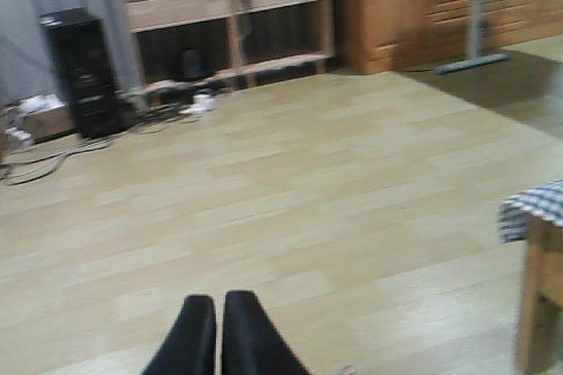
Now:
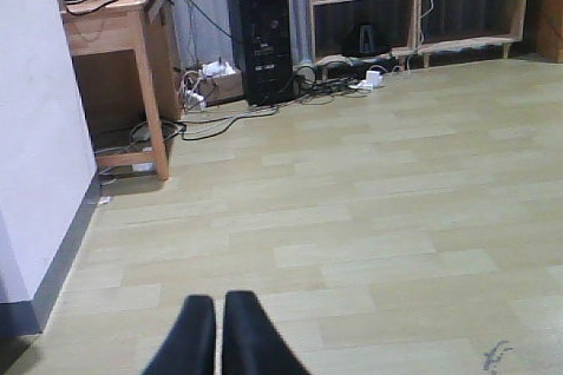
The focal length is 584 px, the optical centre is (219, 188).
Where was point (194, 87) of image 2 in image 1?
[17, 125]
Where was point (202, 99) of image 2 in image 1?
[27, 137]
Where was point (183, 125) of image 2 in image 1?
[7, 168]
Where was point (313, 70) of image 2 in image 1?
[143, 97]
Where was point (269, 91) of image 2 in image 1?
[99, 123]
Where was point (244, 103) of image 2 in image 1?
[75, 137]
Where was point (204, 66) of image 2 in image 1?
[24, 102]
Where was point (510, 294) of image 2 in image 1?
[347, 313]
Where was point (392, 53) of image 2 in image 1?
[218, 76]
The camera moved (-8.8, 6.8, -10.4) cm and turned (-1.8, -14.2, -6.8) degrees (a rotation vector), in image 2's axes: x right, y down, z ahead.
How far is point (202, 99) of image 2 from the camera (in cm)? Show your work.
Same point in image 1: (27, 137)
Lens distortion: small
With the camera's turn undone = (27, 137) rotated by (1.8, 14.2, 6.8) degrees = (185, 108)
Disparity in x = 185 - 202 = -17 px
Pixels from centre = 185 - 219 = -34 px
Depth = (focal length · move right - pixels from centre · move ahead) / disparity = (584 · (-8.8) - (-34) · (-10.4)) / (-17) = (-5139.2 - 353.6) / (-17) = -5492.8 / (-17) = 323.1 cm
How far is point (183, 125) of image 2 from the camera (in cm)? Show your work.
Same point in image 1: (7, 168)
Lens distortion: small
With the camera's turn undone = (7, 168) rotated by (1.8, 14.2, 6.8) degrees = (164, 136)
Disparity in x = 164 - 183 = -19 px
Pixels from centre = 164 - 219 = -55 px
Depth = (focal length · move right - pixels from centre · move ahead) / disparity = (584 · (-8.8) - (-55) · (-10.4)) / (-19) = (-5139.2 - 572) / (-19) = -5711.2 / (-19) = 300.6 cm
